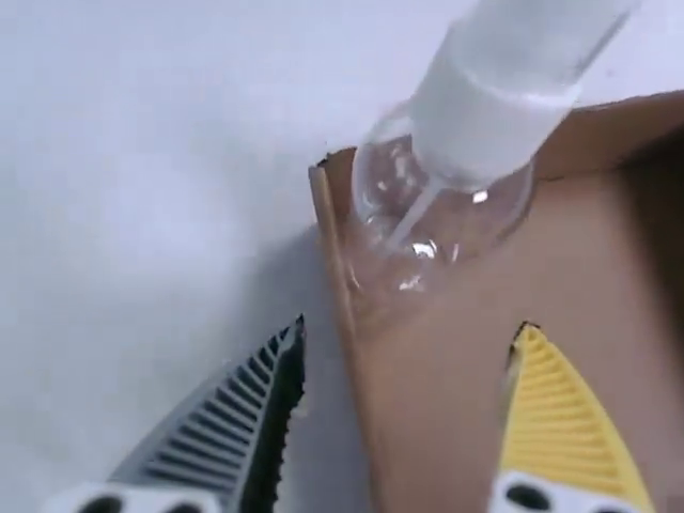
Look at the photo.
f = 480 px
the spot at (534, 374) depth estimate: 10 centimeters
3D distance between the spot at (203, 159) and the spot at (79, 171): 4 centimeters
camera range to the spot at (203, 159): 18 centimeters
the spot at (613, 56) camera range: 20 centimeters
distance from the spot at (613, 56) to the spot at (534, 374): 16 centimeters
